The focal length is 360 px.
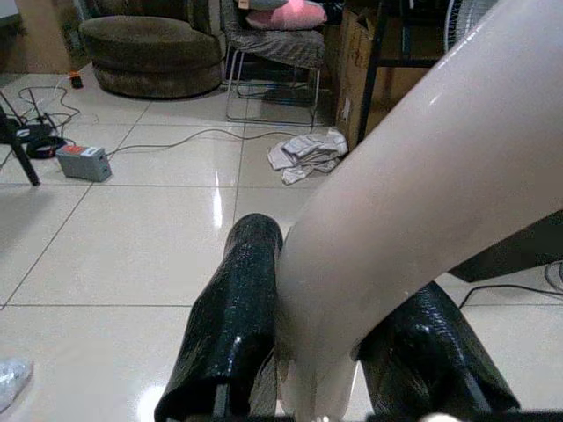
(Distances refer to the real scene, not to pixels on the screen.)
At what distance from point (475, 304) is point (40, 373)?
99.7 cm

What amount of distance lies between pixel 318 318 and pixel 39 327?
95.8cm

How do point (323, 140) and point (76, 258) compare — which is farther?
point (323, 140)

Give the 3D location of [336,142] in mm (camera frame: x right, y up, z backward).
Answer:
(199, 236, -1318)

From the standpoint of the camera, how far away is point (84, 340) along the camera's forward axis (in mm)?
779

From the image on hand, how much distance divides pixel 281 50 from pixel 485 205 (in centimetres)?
155.3

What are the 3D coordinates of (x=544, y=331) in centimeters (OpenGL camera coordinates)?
(62.1, -29.8, -84.6)

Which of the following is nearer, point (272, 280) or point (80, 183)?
point (272, 280)

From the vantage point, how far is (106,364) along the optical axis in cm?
73.9

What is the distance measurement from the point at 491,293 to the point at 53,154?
1564 mm

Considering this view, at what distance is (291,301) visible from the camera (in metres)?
0.064

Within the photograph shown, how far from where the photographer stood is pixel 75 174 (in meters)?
1.247

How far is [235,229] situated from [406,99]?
0.169 feet

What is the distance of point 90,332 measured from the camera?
79.5cm

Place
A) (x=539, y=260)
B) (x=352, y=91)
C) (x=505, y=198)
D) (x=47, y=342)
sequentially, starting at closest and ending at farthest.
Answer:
(x=505, y=198)
(x=47, y=342)
(x=539, y=260)
(x=352, y=91)

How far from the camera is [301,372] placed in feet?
0.240

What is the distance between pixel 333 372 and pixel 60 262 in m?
1.071

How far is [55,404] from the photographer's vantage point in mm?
674

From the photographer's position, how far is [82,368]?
2.395ft

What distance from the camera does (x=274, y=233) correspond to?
3.30 inches

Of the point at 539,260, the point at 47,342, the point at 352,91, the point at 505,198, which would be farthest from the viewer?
the point at 352,91

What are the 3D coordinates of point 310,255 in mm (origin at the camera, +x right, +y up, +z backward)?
(5, -8, -59)

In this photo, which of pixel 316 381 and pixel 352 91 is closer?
pixel 316 381
